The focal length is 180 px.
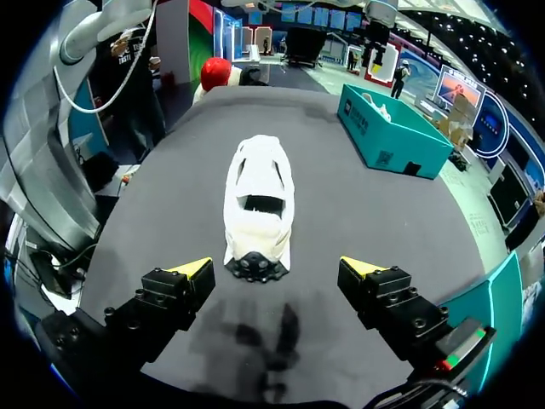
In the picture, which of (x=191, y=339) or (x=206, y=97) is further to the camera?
(x=206, y=97)

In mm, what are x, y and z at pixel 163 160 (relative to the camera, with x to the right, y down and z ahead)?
(-288, -91, 394)

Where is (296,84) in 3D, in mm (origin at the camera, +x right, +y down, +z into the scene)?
(494, -2668, 3737)

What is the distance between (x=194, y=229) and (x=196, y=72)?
536.4cm

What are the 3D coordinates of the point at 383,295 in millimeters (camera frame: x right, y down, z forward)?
(43, 40, 55)

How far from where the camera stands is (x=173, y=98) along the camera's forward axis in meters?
2.910

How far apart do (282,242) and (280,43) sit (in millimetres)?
8598

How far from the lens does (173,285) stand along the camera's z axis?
6.7 cm

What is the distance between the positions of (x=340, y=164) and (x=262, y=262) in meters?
0.336

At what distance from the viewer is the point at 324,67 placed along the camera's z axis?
20.714 feet

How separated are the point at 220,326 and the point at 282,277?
4.44 inches

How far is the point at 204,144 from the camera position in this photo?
1.465 feet

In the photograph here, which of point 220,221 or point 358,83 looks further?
point 358,83

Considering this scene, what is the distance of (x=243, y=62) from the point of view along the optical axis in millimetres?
5522

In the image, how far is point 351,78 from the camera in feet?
18.312

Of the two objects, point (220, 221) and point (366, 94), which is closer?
point (220, 221)

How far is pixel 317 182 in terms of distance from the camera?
374 millimetres

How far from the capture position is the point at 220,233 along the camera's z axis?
0.911 ft

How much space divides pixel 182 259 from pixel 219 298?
8.4 cm

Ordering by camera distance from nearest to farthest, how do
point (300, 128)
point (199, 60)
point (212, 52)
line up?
1. point (300, 128)
2. point (199, 60)
3. point (212, 52)

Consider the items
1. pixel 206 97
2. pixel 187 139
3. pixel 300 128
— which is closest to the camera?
pixel 187 139

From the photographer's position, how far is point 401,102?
57.4 centimetres

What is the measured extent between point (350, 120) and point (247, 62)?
280.39 inches
